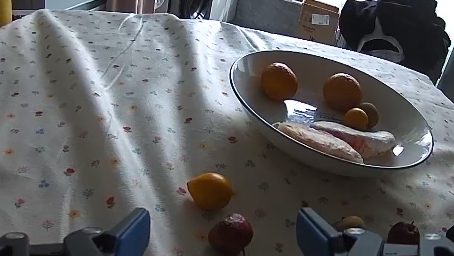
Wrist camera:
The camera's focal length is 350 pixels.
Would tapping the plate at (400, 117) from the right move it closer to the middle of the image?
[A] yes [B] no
A
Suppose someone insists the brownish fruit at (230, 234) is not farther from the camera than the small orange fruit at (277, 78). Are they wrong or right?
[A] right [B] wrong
A
